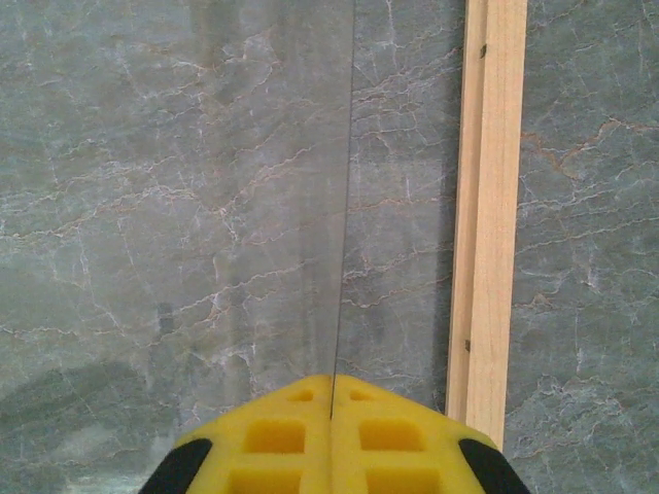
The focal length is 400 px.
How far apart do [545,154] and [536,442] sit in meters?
0.15

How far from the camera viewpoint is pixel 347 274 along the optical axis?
0.20 meters

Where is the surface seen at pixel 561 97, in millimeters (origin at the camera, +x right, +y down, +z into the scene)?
(116, -74, 203)

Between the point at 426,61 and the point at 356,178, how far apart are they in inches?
2.71

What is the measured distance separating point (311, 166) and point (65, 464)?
0.20m

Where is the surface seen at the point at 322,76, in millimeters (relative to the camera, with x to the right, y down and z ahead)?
(-5, -84, 202)

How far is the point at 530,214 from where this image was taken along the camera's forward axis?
0.670ft

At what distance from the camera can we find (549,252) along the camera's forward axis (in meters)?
0.20

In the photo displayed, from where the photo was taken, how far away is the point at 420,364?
0.677ft

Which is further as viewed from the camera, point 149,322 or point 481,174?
point 149,322

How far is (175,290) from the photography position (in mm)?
205

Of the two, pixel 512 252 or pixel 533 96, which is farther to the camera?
pixel 533 96

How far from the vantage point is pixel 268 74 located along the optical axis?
0.664ft

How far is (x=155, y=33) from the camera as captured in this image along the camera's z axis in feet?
0.66

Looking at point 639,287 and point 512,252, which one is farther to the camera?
point 639,287

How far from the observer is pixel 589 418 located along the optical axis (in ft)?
0.68

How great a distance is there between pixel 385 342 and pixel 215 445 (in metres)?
0.15
